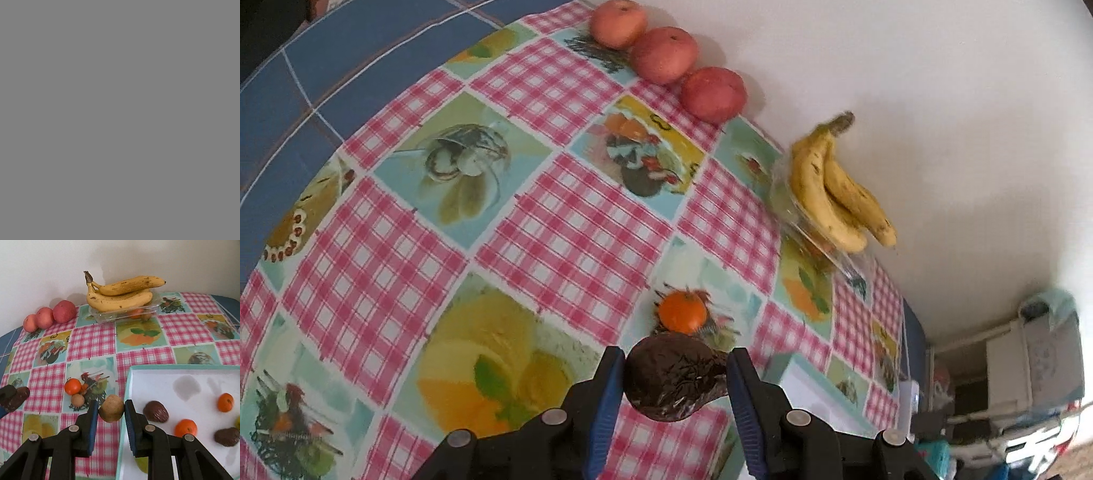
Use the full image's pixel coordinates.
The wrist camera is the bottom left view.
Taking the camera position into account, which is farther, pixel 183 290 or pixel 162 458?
pixel 183 290

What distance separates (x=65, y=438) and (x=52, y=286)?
19.64 inches

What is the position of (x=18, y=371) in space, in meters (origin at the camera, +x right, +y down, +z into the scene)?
(-0.321, 0.029, 0.329)

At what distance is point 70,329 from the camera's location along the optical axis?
15.19 inches

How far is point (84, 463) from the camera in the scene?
7.08 inches

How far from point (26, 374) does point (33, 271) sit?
1.201 feet

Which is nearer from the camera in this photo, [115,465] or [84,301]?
[115,465]

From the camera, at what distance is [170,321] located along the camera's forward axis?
33.1cm

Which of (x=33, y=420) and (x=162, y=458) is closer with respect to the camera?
(x=162, y=458)

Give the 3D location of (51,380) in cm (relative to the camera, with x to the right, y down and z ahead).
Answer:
(-16.7, 4.9, 29.0)

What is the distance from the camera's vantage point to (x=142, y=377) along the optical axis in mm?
257

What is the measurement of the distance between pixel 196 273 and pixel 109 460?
59.5cm

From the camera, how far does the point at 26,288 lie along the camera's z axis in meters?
0.361

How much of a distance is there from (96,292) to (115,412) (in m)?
0.322

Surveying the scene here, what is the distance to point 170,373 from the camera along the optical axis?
248 millimetres

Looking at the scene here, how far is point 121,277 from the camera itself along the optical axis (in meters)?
0.379

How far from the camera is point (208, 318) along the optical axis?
12.69 inches
